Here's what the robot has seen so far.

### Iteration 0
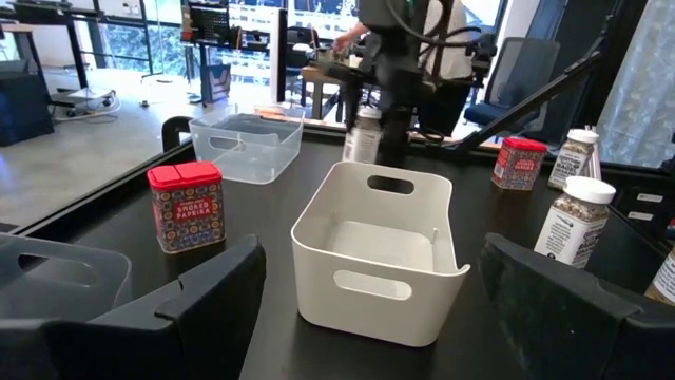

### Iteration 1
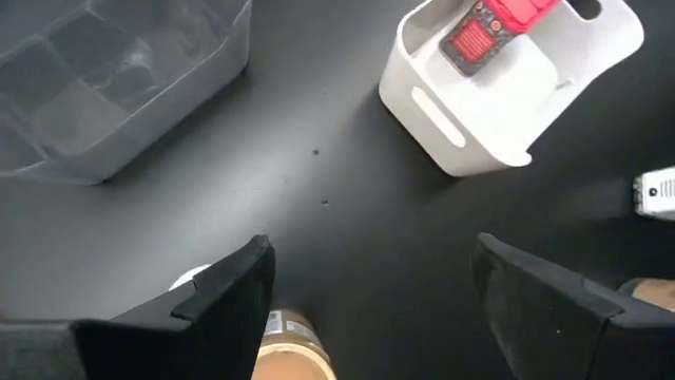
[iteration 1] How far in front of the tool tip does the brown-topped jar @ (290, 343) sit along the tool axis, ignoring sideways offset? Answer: 38 mm
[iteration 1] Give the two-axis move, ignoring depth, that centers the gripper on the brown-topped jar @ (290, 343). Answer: Left 35 mm and down 74 mm
